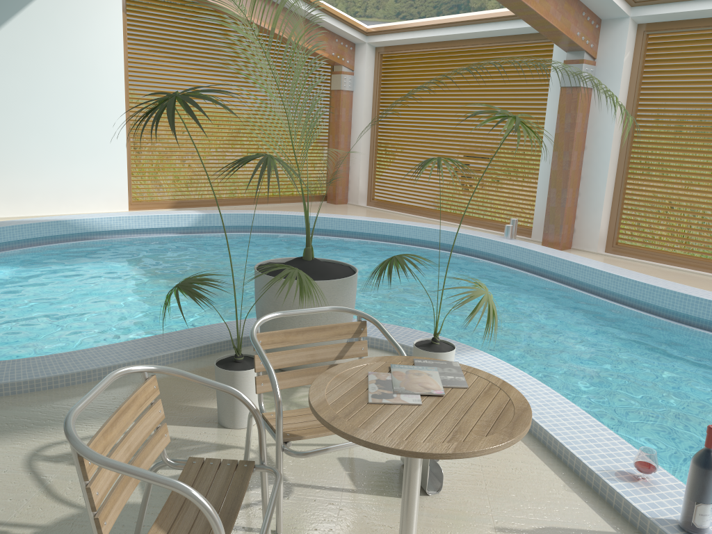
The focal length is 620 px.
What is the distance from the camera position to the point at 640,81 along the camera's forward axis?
8.02 meters

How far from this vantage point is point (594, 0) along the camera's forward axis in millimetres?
7570

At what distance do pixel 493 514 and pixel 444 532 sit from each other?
26 cm

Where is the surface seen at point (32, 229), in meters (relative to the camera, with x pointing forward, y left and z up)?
(8.16, 4.28, 0.50)

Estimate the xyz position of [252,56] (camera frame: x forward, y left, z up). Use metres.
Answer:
(3.20, 0.54, 1.09)

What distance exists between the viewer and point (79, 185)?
933cm

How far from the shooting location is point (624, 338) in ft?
18.8

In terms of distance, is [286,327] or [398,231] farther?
[398,231]

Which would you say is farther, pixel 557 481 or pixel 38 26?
pixel 38 26

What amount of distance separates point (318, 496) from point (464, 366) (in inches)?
36.3

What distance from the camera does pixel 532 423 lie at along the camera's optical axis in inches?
129

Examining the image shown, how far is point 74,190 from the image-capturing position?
9.29 metres

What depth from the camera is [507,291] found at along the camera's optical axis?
285 inches

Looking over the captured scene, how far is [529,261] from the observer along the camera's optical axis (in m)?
8.17

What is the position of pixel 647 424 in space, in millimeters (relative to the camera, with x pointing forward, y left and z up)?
(4032, -1907, -1030)

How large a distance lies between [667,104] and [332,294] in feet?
21.0

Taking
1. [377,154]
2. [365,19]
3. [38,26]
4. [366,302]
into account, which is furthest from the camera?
[365,19]

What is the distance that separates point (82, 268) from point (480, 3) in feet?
41.1

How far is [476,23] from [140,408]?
29.6 feet

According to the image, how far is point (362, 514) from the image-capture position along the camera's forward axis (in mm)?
2525

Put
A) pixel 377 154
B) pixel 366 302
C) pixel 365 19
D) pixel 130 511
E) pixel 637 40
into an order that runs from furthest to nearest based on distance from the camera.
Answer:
1. pixel 365 19
2. pixel 377 154
3. pixel 637 40
4. pixel 366 302
5. pixel 130 511

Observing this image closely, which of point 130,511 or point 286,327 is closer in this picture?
point 130,511

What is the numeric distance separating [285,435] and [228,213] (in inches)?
309
